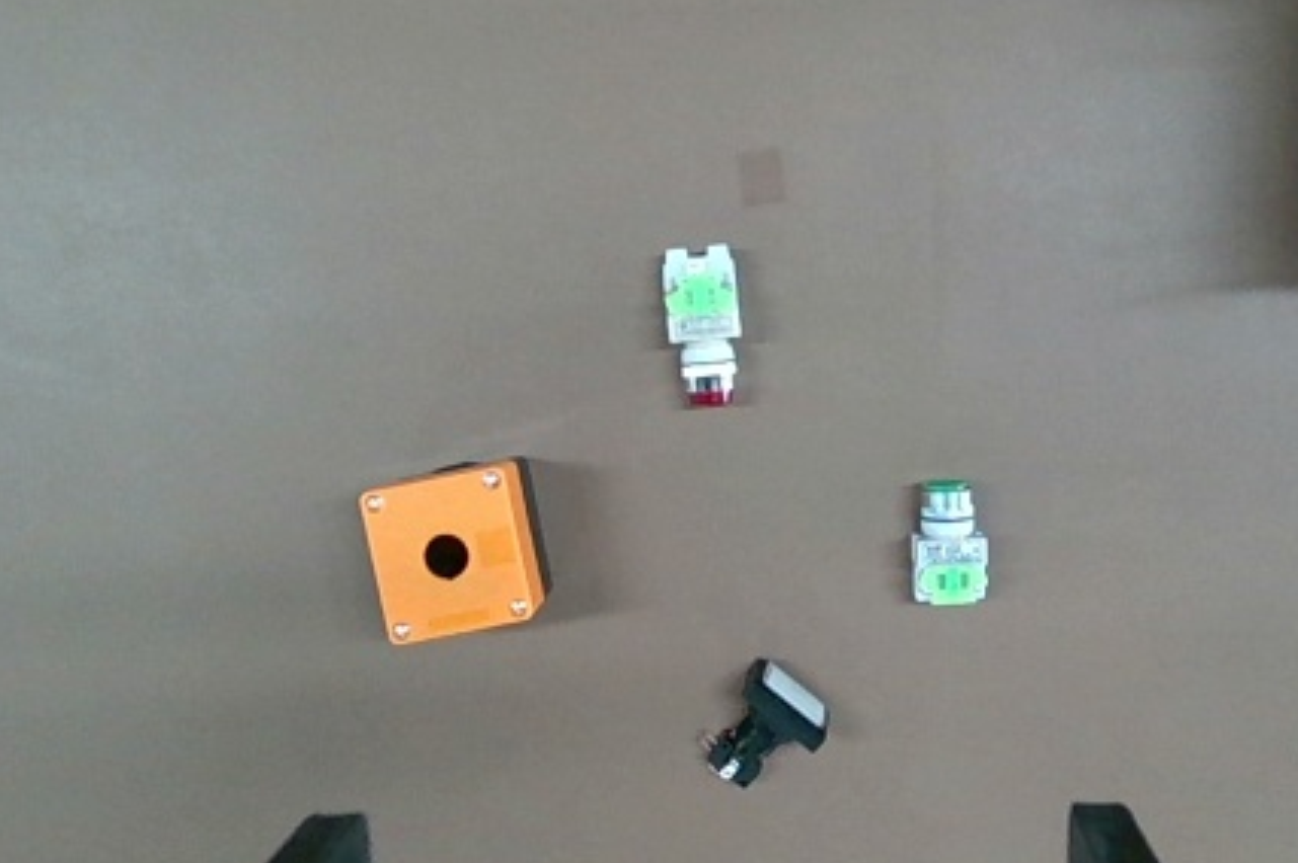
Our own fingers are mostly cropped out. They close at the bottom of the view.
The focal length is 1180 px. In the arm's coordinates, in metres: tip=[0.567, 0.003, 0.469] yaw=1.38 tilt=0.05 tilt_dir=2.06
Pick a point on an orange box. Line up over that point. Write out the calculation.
Orange box: pixel (451, 536)
Going straight down, the gripper lands at: (749, 457)
Error right in the picture ≈ -0.147 m
Error up in the picture ≈ -0.029 m
Picture right, in the arm's axes = (cos(yaw), sin(yaw)) = (cos(1.38), sin(1.38)) = (0.190, 0.982)
Picture up, in the arm's axes = (-sin(yaw), cos(yaw)) = (-0.982, 0.190)
Move = error right × picture right + error up × picture up = -0.147 × (0.190, 0.982) + (-0.029) × (-0.982, 0.190) = (0.001, -0.150) m
New position = tip + move = (0.567, 0.003) + (0.001, -0.150) = (0.568, -0.147) m
Length of the move = √(0.001² + (-0.150)²) = 0.150 m
Lined up already (within 0.02 m)? 0.150 ≥ 0.02, so no
